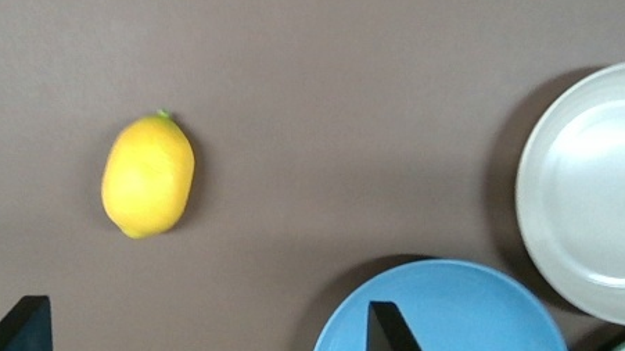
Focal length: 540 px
move to the lemon in tool frame	Left: 51 millimeters / up: 16 millimeters / forward: 186 millimeters.
